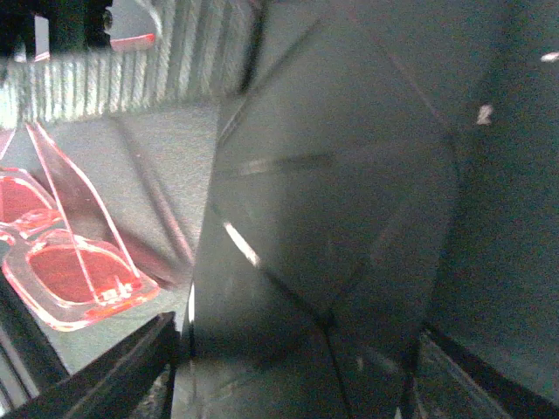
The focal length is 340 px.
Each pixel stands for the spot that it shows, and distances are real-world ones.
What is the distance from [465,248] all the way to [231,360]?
0.070m

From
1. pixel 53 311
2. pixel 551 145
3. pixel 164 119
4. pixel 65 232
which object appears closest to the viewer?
pixel 551 145

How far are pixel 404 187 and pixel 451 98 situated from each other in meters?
0.027

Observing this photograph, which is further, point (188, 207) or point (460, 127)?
point (188, 207)

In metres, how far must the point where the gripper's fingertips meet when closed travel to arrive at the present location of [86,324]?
0.082

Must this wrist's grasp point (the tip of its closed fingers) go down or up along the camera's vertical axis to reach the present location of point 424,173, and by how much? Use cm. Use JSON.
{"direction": "up", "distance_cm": 4.3}

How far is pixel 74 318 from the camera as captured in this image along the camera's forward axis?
12.6 cm

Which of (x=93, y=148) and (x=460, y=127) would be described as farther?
(x=93, y=148)

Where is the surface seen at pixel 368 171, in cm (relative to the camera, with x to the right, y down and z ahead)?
(2.4, -1.0, 8.8)

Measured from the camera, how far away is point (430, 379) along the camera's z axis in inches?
2.96

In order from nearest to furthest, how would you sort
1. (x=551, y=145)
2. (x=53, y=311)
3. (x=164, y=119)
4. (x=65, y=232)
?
(x=551, y=145)
(x=53, y=311)
(x=164, y=119)
(x=65, y=232)

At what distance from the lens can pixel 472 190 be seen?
0.090 metres

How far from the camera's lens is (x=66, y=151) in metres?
0.194

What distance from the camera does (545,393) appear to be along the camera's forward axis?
0.085 meters

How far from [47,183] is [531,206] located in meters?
0.238

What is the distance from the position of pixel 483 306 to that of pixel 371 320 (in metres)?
0.032

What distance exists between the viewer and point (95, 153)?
0.179 metres

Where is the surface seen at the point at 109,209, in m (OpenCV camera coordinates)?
(-0.086, -0.001, 0.176)

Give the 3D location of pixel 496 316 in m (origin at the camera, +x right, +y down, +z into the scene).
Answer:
(0.058, 0.028, 0.089)

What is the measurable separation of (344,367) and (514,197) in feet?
0.198

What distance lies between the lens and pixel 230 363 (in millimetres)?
92

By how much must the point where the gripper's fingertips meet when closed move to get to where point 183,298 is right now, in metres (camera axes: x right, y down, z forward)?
(-0.044, 0.005, 0.056)

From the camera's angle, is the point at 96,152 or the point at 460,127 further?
the point at 96,152

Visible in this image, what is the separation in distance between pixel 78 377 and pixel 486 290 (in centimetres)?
9.7

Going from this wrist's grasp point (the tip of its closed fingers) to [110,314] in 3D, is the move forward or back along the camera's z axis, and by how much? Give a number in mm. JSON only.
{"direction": "forward", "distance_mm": 39}

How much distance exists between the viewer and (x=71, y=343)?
207 mm

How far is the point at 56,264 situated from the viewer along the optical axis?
15.5cm
